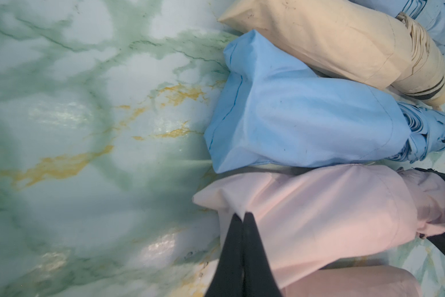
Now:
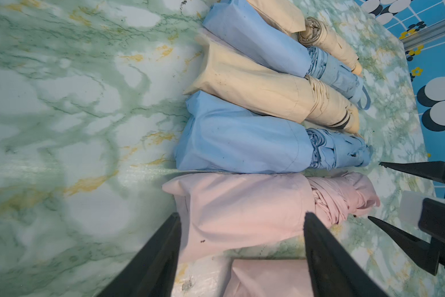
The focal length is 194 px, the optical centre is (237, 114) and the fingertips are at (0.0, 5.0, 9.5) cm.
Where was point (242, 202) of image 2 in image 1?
[311, 221]
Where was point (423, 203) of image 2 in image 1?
out of view
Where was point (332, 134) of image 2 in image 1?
[421, 110]
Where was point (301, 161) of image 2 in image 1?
[389, 148]
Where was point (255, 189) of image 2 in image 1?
[325, 195]
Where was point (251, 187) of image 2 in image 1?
[320, 192]
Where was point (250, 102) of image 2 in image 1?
[324, 48]
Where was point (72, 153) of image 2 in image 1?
[27, 113]
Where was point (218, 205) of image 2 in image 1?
[279, 227]
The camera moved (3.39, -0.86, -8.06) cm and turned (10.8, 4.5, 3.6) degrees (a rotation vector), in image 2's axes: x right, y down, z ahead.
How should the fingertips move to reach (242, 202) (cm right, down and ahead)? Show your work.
In image 1: (311, 221)
Lens distortion: small
With the camera's turn undone = (311, 221) rotated by (-10.8, -4.5, -3.6) degrees = (311, 265)
Disparity in x = 311 − 242 = 69 px
Pixels from centre = 311 − 237 = 74 px
Depth = (focal length × move right − pixels from centre × move ahead) / disparity = (194 × 3.39 − 74 × (-8.06)) / 69 = (657.66 − (-596.44)) / 69 = 1254.1 / 69 = 18.2 cm
Right of the camera ≈ 0.4 cm
Down from the camera ≈ 7.7 cm
Offset = (right, down, depth) − fingertips = (0.4, 7.7, 18.2) − (0.0, 5.0, 9.5) = (0.4, 2.7, 8.7) cm
Between the fingers? no
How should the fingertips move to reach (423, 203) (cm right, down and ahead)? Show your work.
In image 1: out of view, so can't triangulate
Depth by eye ≈ 19.6 cm
Right of the camera ≈ 18.9 cm
Down from the camera ≈ 8.5 cm
Offset = (right, down, depth) − fingertips = (18.9, 8.5, 19.6) − (0.0, 5.0, 9.5) = (18.9, 3.5, 10.1) cm
Between the fingers? no
